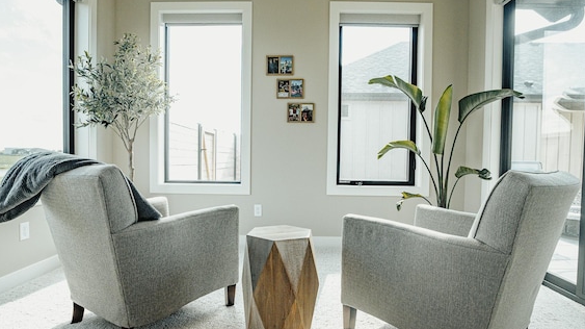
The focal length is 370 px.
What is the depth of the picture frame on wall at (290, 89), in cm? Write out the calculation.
Edge pixels: (276, 88), (304, 88)
Actual span ≈ 26.1 cm
Apparent span = 304 − 276 = 28 px
Distance from the camera = focal length × actual span ÷ apparent span = 370 × 26.1 ÷ 28 = 344.9 cm
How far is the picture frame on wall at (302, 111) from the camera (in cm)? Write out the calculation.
Edge pixels: (287, 112), (313, 112)
Actual span ≈ 25.9 cm
Apparent span = 313 − 287 = 26 px
Distance from the camera = focal length × actual span ÷ apparent span = 370 × 25.9 ÷ 26 = 368.6 cm
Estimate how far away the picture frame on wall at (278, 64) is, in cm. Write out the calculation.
Edge pixels: (266, 65), (293, 65)
Actual span ≈ 25.6 cm
Apparent span = 293 − 266 = 27 px
Distance from the camera = focal length × actual span ÷ apparent span = 370 × 25.6 ÷ 27 = 350.8 cm
